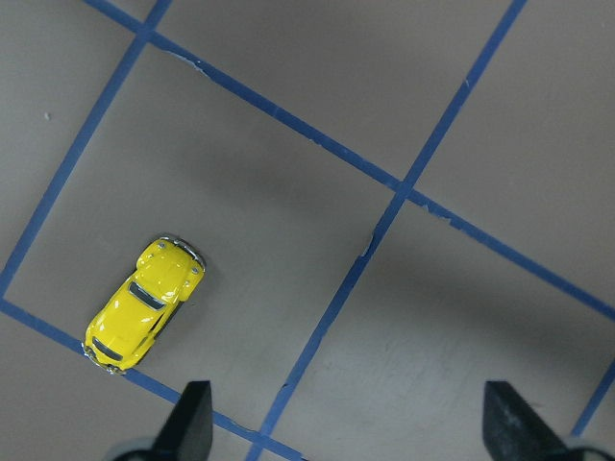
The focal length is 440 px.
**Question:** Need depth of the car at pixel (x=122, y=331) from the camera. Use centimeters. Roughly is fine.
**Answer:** It's 31 cm away.

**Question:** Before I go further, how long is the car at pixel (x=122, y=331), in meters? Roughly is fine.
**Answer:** Probably 0.11 m.

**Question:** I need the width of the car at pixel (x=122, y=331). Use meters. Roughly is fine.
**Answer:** 0.04 m, roughly.

